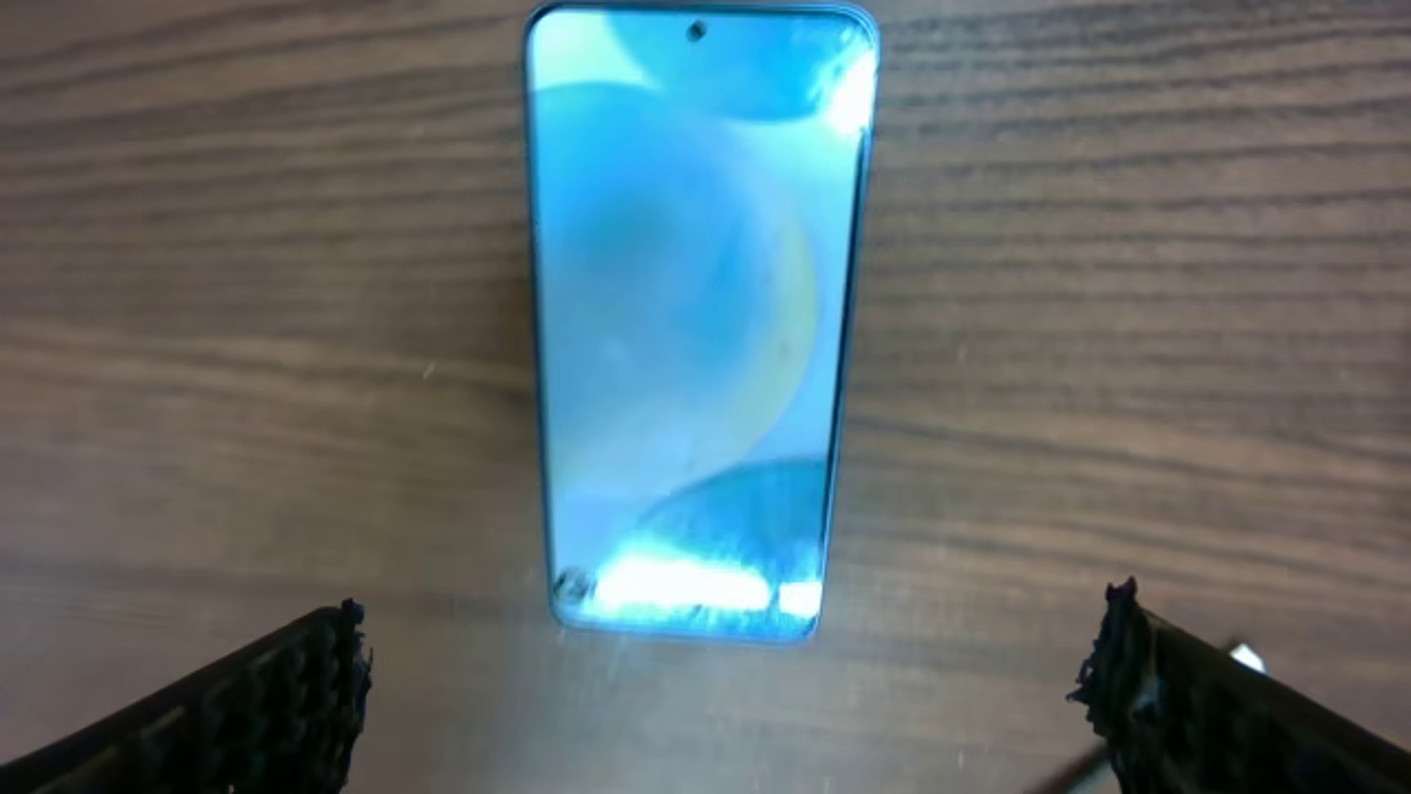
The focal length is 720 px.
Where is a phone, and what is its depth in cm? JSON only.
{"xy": [697, 106], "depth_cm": 15.3}
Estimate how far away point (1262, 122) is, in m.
0.157
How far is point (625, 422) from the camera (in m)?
0.180
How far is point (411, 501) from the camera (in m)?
0.201
